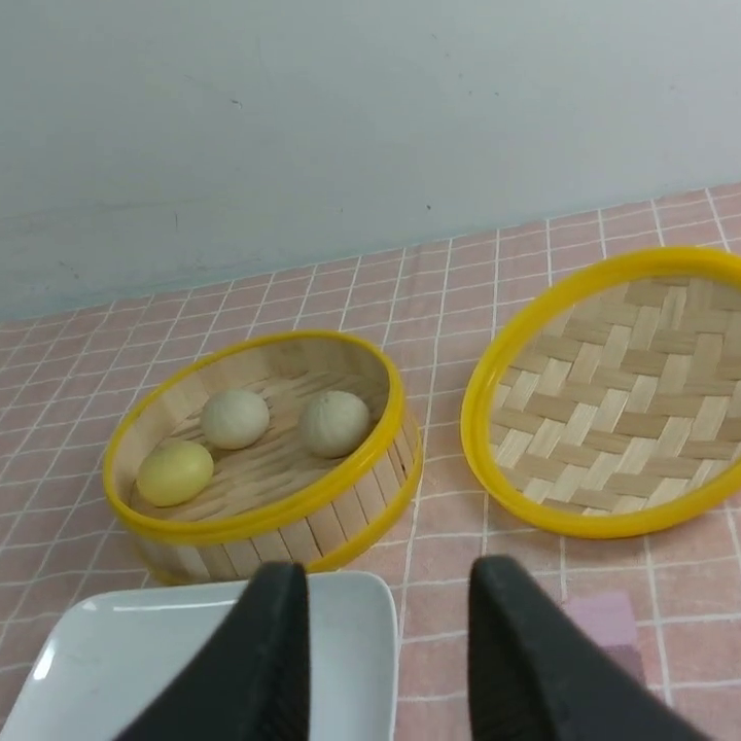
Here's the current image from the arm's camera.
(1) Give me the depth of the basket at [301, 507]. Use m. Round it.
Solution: 0.59 m
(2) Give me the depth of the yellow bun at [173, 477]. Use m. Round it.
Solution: 0.66 m
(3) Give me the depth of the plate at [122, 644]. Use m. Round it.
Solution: 0.62 m
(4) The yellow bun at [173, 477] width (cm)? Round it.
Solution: 6 cm
